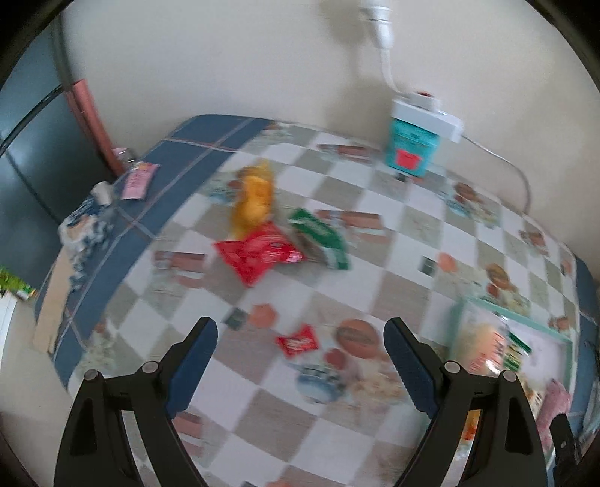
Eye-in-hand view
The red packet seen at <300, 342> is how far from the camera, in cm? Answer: Approximately 21.3cm.
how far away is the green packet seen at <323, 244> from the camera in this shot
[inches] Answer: Depth: 9.2in.
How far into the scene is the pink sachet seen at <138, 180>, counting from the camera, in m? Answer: Depth: 0.345m.
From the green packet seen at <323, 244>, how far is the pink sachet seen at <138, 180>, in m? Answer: Close to 0.376m.
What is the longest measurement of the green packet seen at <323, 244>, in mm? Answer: I'd guess 84mm.
